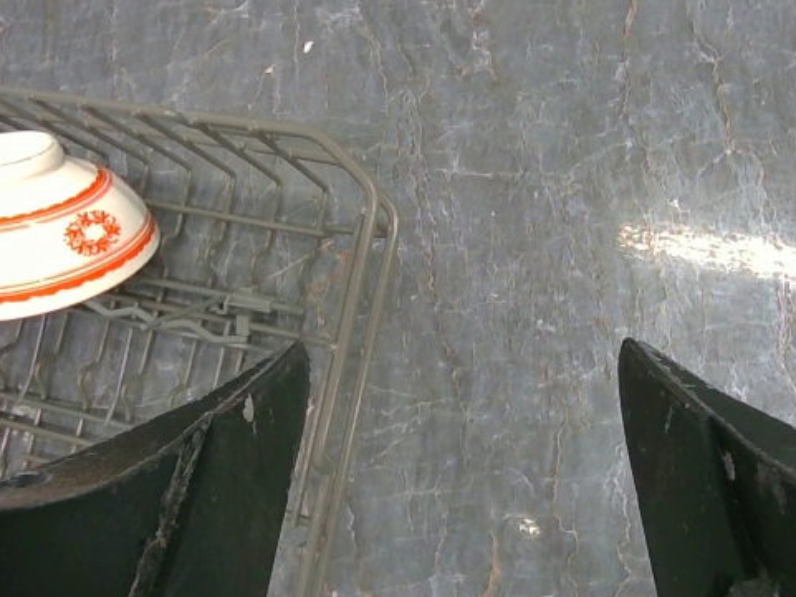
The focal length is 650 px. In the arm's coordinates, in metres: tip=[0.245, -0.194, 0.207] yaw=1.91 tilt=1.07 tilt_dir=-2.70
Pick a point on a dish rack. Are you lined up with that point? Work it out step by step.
Dish rack: pixel (278, 252)
Spot straight below the gripper: (539, 379)
Error right in the picture ≈ -0.147 m
Error up in the picture ≈ 0.074 m
Picture right, in the arm's axes = (cos(yaw), sin(yaw)) = (cos(1.91), sin(1.91)) = (-0.333, 0.943)
Picture up, in the arm's axes = (-sin(yaw), cos(yaw)) = (-0.943, -0.333)
Move = error right × picture right + error up × picture up = -0.147 × (-0.333, 0.943) + 0.074 × (-0.943, -0.333) = (-0.021, -0.163) m
New position = tip + move = (0.245, -0.194) + (-0.021, -0.163) = (0.224, -0.357) m
Distance to move = √((-0.021)² + (-0.163)²) = 0.164 m
Lined up (within 0.02 m)? 0.164 ≥ 0.02, so no
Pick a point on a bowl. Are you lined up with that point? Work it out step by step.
Bowl: pixel (38, 230)
Spot straight below the gripper: (539, 379)
Error right in the picture ≈ -0.216 m
Error up in the picture ≈ 0.067 m
Picture right, in the arm's axes = (cos(yaw), sin(yaw)) = (cos(1.91), sin(1.91)) = (-0.333, 0.943)
Picture up, in the arm's axes = (-sin(yaw), cos(yaw)) = (-0.943, -0.333)
Move = error right × picture right + error up × picture up = -0.216 × (-0.333, 0.943) + 0.067 × (-0.943, -0.333) = (0.009, -0.226) m
New position = tip + move = (0.245, -0.194) + (0.009, -0.226) = (0.254, -0.420) m
Distance to move = √(0.009² + (-0.226)²) = 0.226 m
Lined up (within 0.02 m)? 0.226 ≥ 0.02, so no
